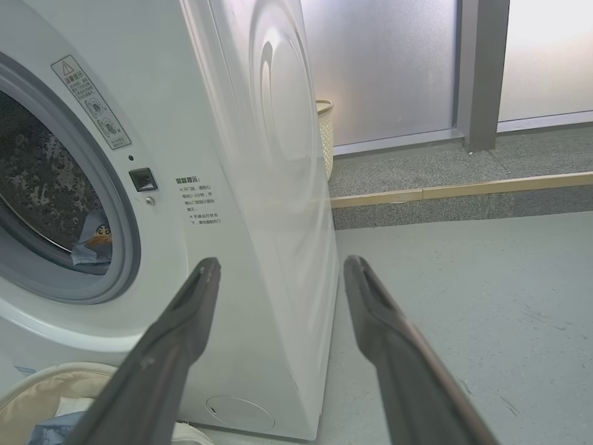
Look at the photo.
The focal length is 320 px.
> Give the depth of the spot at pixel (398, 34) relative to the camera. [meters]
0.966
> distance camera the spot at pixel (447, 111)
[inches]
41.7
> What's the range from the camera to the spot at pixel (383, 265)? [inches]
30.9
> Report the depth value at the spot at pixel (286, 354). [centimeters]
35.5
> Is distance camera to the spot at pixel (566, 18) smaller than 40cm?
no
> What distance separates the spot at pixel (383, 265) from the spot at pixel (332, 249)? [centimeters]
16.6
